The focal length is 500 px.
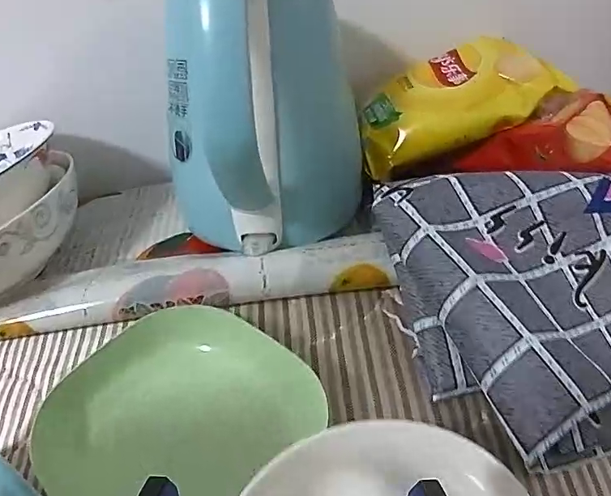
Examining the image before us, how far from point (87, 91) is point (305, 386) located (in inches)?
13.63

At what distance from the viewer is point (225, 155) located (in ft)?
0.830

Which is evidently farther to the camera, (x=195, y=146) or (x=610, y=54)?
(x=610, y=54)

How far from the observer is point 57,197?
1.098 feet

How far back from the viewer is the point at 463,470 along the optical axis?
17.3 cm

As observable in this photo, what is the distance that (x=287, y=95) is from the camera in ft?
0.983

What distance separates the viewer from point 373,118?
381mm

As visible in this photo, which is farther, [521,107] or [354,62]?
[354,62]

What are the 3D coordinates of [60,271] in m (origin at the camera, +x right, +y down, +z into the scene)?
(-0.200, 0.012, 0.376)

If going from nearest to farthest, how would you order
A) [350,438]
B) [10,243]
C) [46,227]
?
[350,438] → [10,243] → [46,227]

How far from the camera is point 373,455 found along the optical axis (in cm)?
18.3

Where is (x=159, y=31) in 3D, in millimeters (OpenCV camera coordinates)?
(-124, -197, 399)

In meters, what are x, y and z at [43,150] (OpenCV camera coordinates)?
(-0.196, -0.084, 0.341)

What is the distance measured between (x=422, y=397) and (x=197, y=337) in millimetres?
134

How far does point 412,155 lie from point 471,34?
0.541 feet

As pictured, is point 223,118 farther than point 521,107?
No

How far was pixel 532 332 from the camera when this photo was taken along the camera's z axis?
0.705 feet

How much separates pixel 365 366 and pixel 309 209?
11.6cm

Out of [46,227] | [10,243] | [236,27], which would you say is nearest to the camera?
[236,27]

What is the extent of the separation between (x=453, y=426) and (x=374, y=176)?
0.202m

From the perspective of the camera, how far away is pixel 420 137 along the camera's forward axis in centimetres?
36.7

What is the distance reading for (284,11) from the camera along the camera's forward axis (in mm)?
275

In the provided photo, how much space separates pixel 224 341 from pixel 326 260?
8.2 centimetres
